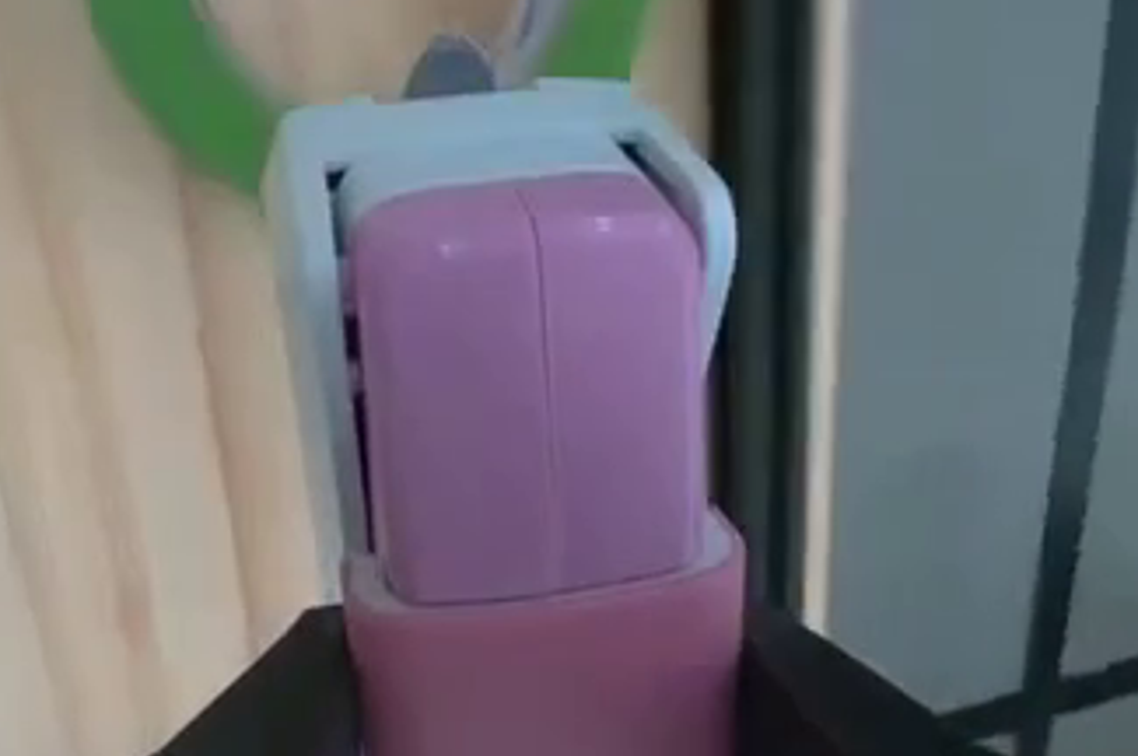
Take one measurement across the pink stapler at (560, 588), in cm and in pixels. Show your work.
Physical span ≈ 3.1 cm
Opposite edges: (345, 607), (739, 573)
Span in pixels = sqrt((739 - 345)^2 + (607 - 573)^2) = 395 px
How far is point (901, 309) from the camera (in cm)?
139.5
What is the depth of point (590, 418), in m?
0.085
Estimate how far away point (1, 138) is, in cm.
24.0
